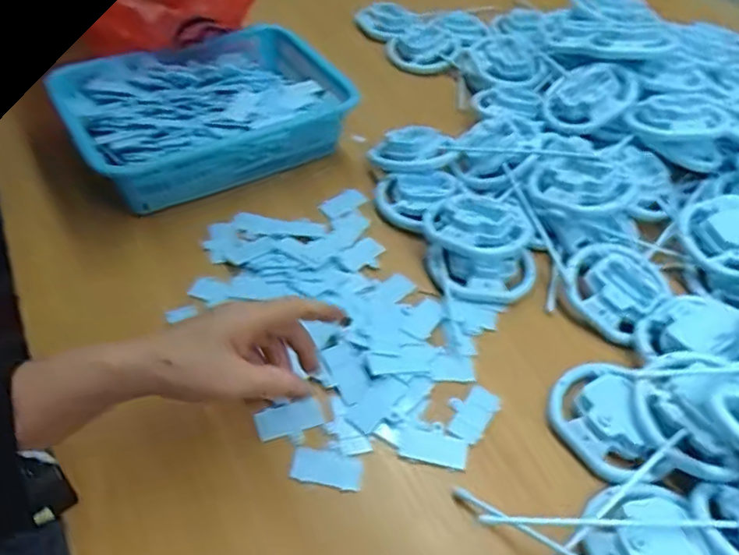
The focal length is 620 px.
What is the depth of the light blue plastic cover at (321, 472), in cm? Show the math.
Endpoints: (292, 460), (362, 476)
Physical size ≈ 5.4 cm
Size in the image = √((362 − 292)² + (476 − 460)²) = 72 px
Depth = focal length × physical size ÷ size in the image = 620 × 5.4 ÷ 72 = 46.5 cm
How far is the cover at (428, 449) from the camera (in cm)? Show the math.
Endpoints: (397, 439), (467, 455)
Physical size ≈ 5.5 cm
Size in the image = √((467 − 397)² + (455 − 439)²) = 72 px
Depth = focal length × physical size ÷ size in the image = 620 × 5.5 ÷ 72 = 47.4 cm
